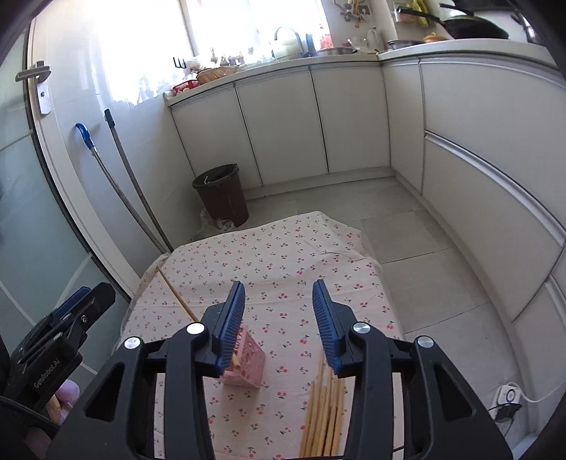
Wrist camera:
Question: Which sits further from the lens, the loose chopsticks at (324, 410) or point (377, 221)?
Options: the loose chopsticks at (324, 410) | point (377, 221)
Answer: point (377, 221)

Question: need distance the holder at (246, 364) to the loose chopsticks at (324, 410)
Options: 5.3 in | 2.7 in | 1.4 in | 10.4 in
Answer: 5.3 in

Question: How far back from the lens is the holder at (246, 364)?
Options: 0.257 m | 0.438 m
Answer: 0.257 m

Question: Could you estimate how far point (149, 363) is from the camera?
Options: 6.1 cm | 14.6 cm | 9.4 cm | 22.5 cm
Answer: 6.1 cm

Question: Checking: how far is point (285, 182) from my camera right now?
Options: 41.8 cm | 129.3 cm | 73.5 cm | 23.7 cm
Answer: 129.3 cm

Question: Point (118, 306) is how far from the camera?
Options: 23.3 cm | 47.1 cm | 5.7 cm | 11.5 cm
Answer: 47.1 cm

